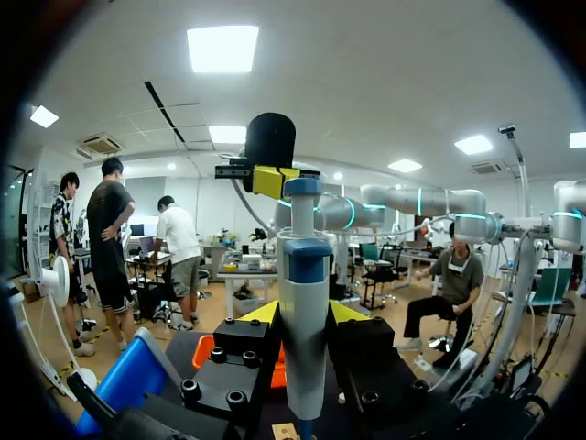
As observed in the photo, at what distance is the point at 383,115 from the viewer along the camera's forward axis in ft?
6.794

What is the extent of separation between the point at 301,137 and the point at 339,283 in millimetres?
2379

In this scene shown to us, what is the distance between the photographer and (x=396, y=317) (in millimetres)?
2218

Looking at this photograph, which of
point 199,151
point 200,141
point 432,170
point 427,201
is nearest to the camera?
point 427,201

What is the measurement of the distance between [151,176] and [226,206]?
250.2 cm

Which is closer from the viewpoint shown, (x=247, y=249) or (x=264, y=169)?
(x=264, y=169)

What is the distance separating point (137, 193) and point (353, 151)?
5.764 meters

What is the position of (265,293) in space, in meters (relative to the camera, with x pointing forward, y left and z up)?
(2.910, 0.579, -1.012)

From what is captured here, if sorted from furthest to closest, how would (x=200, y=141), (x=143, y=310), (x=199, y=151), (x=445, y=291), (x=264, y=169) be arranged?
(x=199, y=151) > (x=200, y=141) > (x=143, y=310) > (x=445, y=291) > (x=264, y=169)

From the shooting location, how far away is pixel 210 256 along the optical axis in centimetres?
365.7

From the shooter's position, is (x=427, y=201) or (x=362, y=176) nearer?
(x=427, y=201)

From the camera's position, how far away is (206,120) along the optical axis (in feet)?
7.235

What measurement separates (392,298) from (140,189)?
668.5 centimetres

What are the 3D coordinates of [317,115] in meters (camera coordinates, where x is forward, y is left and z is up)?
(2.284, -0.205, 1.516)

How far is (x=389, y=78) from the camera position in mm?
1331

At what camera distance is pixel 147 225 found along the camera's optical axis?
160.18 inches

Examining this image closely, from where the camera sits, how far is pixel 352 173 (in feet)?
15.276

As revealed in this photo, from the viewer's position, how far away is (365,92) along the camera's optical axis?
5.424 ft

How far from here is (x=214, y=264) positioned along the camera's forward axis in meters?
3.495

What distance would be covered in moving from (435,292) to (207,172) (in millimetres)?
5578

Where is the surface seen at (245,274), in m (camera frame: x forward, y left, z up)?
(1.634, 0.493, -0.397)

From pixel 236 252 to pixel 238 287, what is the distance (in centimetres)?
73.2

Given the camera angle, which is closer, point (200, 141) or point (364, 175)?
point (200, 141)
